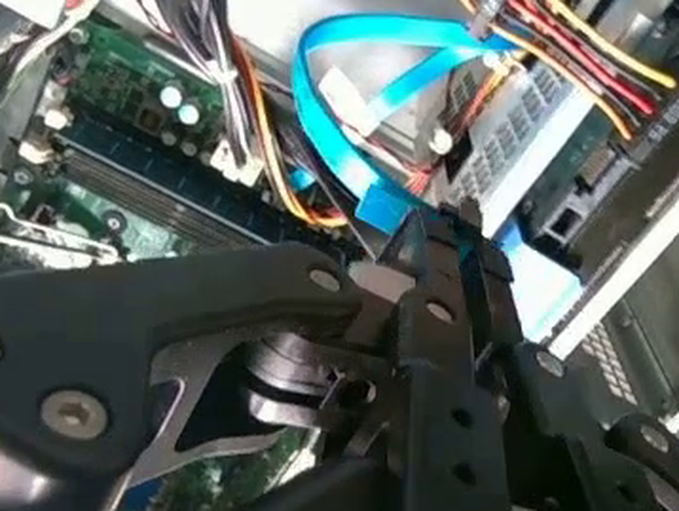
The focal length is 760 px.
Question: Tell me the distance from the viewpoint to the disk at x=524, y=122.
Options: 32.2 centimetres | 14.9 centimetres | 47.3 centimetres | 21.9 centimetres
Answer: 21.9 centimetres

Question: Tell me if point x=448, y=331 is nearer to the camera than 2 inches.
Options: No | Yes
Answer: No

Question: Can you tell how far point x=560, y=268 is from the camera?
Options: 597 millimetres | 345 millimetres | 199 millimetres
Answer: 199 millimetres

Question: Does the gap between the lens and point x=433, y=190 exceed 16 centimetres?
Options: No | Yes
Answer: Yes

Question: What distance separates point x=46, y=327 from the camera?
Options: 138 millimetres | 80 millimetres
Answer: 80 millimetres

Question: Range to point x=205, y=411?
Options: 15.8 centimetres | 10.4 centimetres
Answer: 10.4 centimetres

